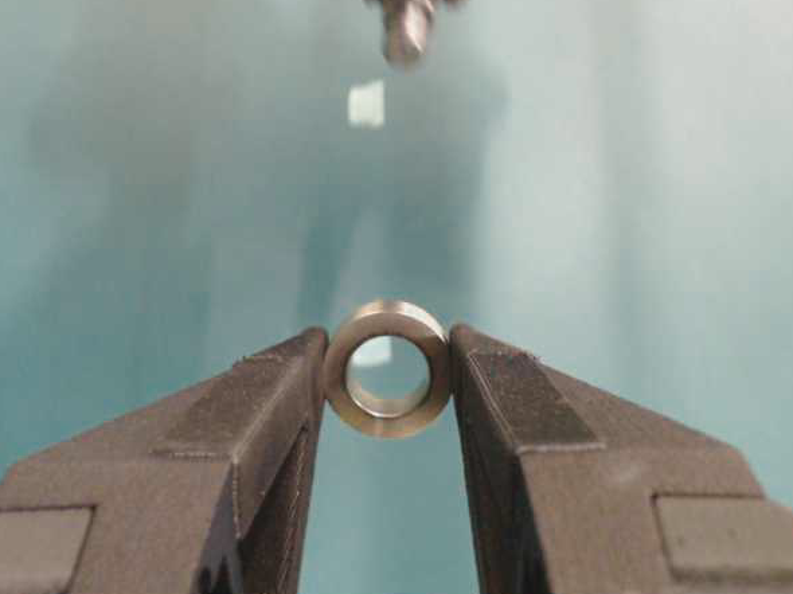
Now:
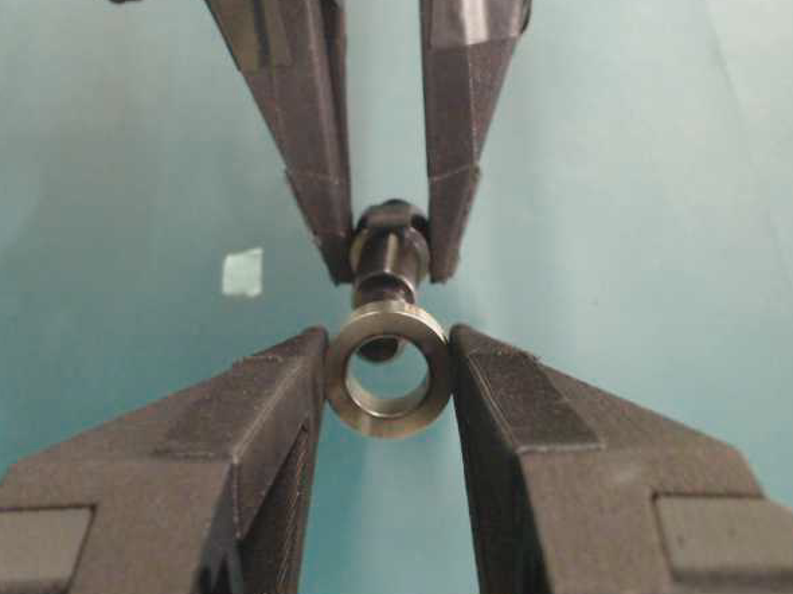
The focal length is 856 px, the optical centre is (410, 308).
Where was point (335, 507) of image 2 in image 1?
[453, 292]
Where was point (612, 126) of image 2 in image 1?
out of view
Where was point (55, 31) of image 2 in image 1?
out of view
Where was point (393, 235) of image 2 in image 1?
moved
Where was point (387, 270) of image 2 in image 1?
moved
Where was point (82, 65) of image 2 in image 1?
out of view
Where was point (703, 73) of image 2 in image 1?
out of view
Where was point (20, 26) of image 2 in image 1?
out of view
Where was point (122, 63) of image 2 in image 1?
out of view
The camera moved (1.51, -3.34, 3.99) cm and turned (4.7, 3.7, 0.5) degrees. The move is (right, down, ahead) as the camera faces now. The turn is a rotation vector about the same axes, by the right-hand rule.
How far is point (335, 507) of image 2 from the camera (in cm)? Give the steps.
Match in image 1: (453, 292)
Lens distortion: small
With the camera's turn undone = (453, 292) rotated by (-4.7, -3.7, -0.5) degrees = (398, 362)
Parallax in y = 362 - 507 = -145 px
Pixels from centre = 362 - 308 = 54 px
Depth = (focal length × move down - pixels from centre × move ahead) / parallax = (856 × (-3.34) - 54 × 3.99) / (-145) = (-2859.04 - 215.46) / (-145) = -3074.5 / (-145) = 21.2 cm
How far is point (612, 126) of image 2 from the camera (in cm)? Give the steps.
Match in image 1: out of view, so can't triangulate
Estimated depth ≈ 27.4 cm
